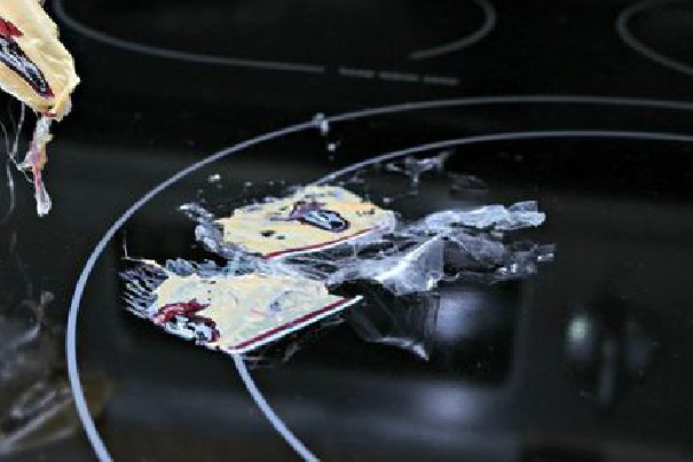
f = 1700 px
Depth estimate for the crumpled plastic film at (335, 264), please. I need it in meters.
Its depth is about 0.44 meters.
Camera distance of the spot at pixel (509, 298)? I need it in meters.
Depth: 0.43 meters.
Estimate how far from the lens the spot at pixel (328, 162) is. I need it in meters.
Somewhere near 0.50 meters.
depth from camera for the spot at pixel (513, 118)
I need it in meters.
It's roughly 0.54 meters from the lens.
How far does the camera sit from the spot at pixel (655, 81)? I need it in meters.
Close to 0.57 meters.
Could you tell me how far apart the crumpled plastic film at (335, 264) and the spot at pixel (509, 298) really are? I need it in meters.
About 0.05 meters apart.
